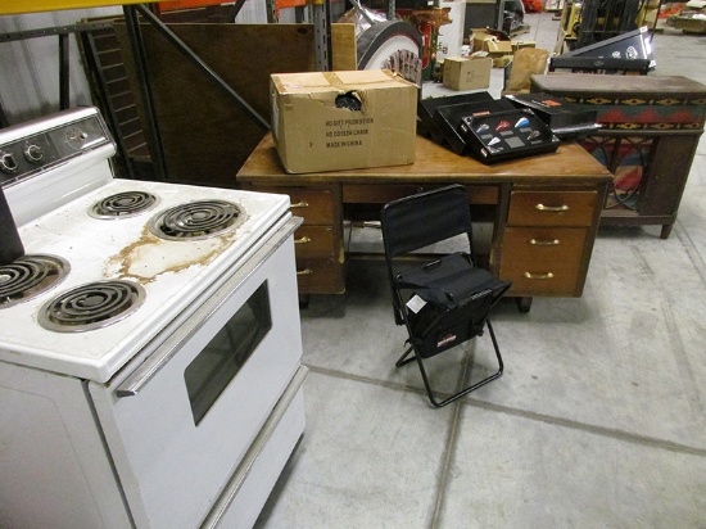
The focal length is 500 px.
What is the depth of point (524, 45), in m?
6.625
